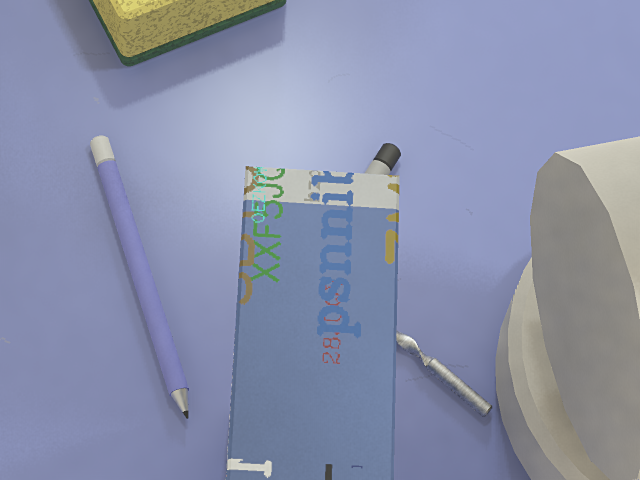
The point at (x=311, y=456) and the pen at (x=141, y=272): which is further from the camera?
Answer:
The pen at (x=141, y=272) is further away.
Depth check: is the point at (x=518, y=37) in front of the point at (x=282, y=177) from the camera's point of view? Answer yes or no.
Answer:
no
If you measured straight from the pen at (x=141, y=272) to the point at (x=311, y=456) with a ruler, what would you get?
Answer:
That's roughly 8.7 inches.
